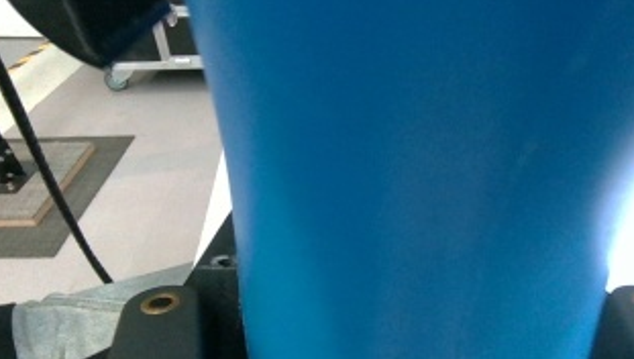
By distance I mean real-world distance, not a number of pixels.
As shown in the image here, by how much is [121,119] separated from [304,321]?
5.876ft

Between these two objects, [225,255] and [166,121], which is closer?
[225,255]

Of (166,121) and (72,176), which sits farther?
(166,121)

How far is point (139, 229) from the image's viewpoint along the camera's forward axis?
3.919 feet

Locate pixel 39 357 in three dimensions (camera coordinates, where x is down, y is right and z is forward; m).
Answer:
(0.120, -0.185, 0.299)

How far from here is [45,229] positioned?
48.58 inches

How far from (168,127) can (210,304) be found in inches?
64.26

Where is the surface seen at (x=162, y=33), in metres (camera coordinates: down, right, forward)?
(-0.542, -0.575, 1.707)

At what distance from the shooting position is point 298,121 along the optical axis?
0.046 m

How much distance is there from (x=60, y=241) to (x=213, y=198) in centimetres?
110.0

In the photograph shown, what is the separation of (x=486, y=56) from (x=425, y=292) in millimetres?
28

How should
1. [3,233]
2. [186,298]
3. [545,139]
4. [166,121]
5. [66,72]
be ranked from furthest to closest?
[66,72] > [166,121] > [3,233] > [186,298] > [545,139]

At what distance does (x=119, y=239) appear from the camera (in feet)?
3.828

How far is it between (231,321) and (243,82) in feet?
0.163

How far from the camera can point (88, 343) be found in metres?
0.310

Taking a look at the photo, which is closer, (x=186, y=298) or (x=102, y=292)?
(x=186, y=298)

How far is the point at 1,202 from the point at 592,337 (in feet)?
5.073

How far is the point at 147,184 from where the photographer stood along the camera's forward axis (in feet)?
4.438

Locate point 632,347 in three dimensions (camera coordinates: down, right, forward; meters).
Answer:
(0.025, 0.046, 0.061)

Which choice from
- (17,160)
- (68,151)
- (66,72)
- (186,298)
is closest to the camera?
(186,298)

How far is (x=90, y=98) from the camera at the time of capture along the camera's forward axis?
184.1 cm

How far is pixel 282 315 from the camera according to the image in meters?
0.062

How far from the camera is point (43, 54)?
218.0cm
